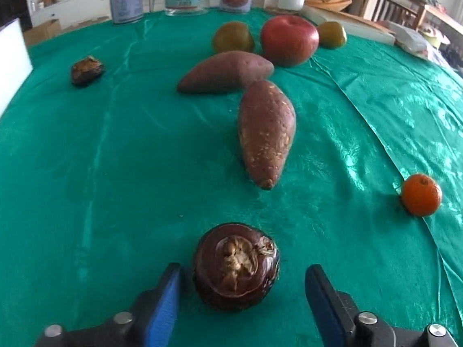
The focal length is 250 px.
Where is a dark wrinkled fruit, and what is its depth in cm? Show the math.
Pixel: (236, 258)
Edges: (236, 223), (236, 310)
Span in the image = 310 − 223 = 87 px
Actual span ≈ 4.1 cm
Depth = focal length × actual span / span in the image = 250 × 4.1 / 87 = 11.8 cm
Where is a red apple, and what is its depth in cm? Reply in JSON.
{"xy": [287, 38], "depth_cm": 22.4}
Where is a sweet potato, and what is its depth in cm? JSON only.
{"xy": [267, 115], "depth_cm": 14.9}
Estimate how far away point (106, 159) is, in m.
0.161
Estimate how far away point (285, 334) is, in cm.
11.3
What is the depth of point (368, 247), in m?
0.143
